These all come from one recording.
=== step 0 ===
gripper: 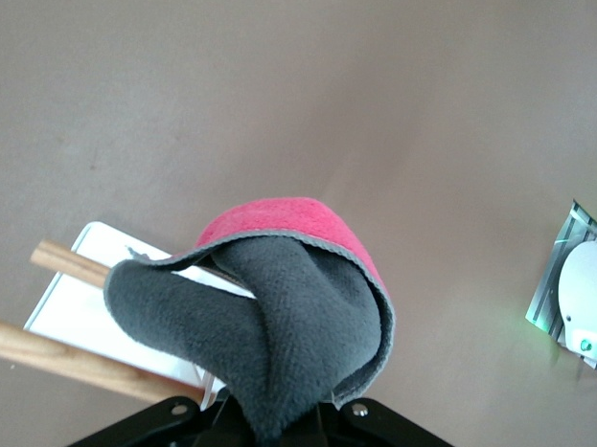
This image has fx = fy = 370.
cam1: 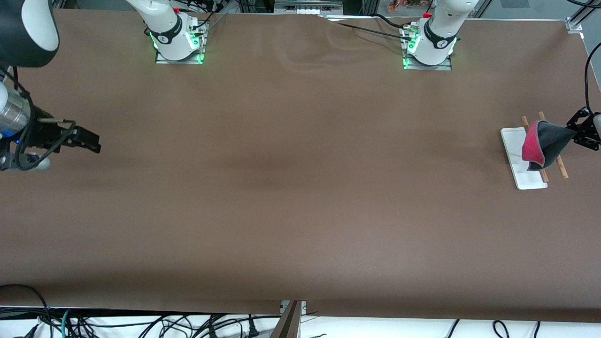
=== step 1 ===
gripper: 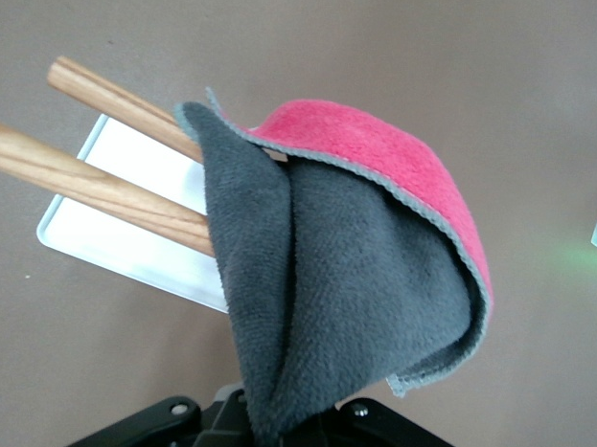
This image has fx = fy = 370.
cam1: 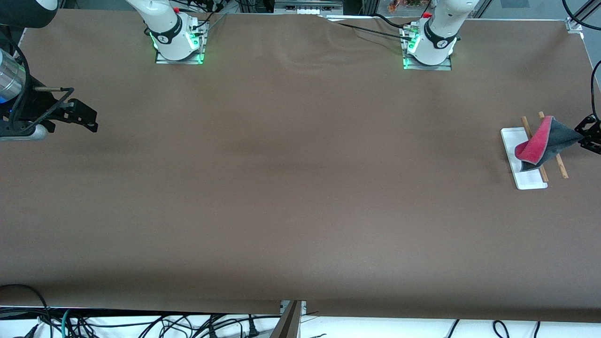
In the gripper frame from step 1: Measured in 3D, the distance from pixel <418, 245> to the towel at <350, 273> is 27 mm.
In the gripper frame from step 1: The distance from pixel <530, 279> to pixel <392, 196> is 352 mm.
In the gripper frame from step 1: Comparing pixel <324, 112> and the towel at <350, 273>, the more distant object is pixel <324, 112>.
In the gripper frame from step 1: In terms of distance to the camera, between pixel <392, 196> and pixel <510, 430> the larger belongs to pixel <510, 430>.
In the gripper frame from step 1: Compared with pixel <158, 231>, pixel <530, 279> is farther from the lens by 252 mm.
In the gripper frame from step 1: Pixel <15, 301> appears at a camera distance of 228 mm.
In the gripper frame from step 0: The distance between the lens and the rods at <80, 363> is 188 mm.
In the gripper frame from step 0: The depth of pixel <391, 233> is 416 mm.
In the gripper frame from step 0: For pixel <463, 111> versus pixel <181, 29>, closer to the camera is pixel <181, 29>.
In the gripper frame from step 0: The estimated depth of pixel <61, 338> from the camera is 295 mm.
